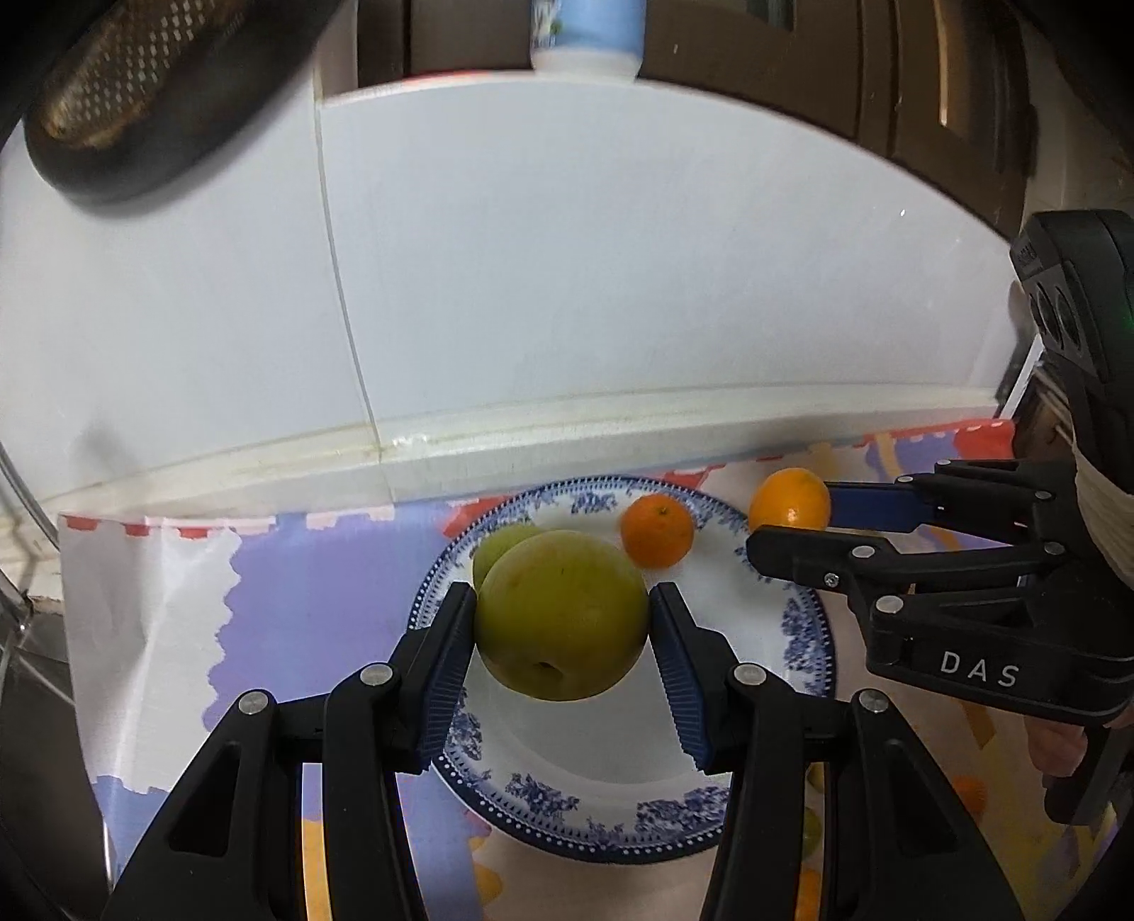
Okay, so there's the small orange at (x=655, y=529). Is the large yellow-green apple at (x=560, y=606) farther from the camera than that, or closer? closer
Down or up in the picture: which way must the blue-and-white plate at (x=596, y=778) go to end up at the large yellow-green apple? up
width of the large yellow-green apple less than 92 mm? yes
